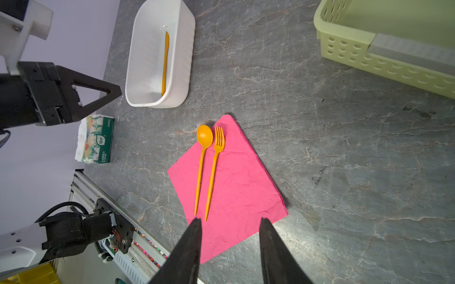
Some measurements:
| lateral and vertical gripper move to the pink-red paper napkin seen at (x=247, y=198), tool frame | 3.3 centimeters right, 13.1 centimeters down |
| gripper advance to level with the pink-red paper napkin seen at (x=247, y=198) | 14.4 centimeters |
